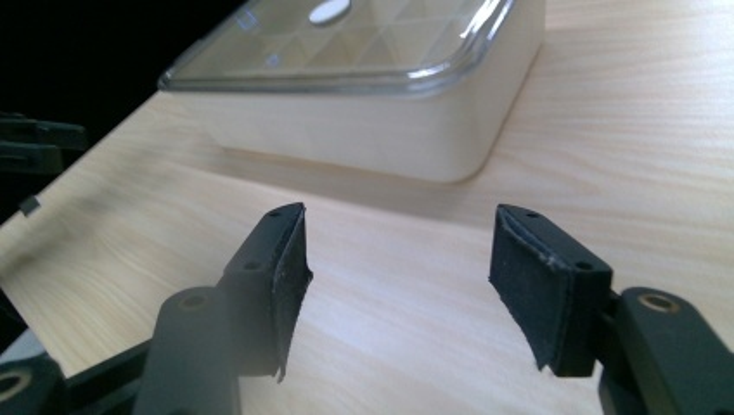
**What is the depth value of the box at (364, 130)? Report lengths in cm. Format: JSON**
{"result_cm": 23.3}

**What is the direct line distance between the spot at (125, 317) and the box at (364, 130)? Report lengths in cm. Format: JSON**
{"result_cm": 22.3}

**Please report how much more distance separates the camera from the spot at (676, 130) than from the spot at (726, 218). Report lengths in cm. Format: JSON**
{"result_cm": 3.9}

**Distance to the spot at (125, 317) exceeds distance to the spot at (705, 120) by how much? Report lengths in cm. Format: JSON**
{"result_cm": 6.5}

**How far away does the spot at (180, 89) sit from the point where this was shot? Report lengths in cm. Format: JSON**
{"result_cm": 31.0}

**Has the spot at (284, 203) got more than 10 centimeters of space between it and the camera? Format: JSON**
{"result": true}

**How much is the distance from the spot at (705, 120) to the spot at (726, 218)? Report lengths in cm. Format: JSON**
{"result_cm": 6.9}

**What's the z-distance of the spot at (385, 30) from the camera? Report lengths in cm. Format: JSON**
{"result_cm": 31.7}

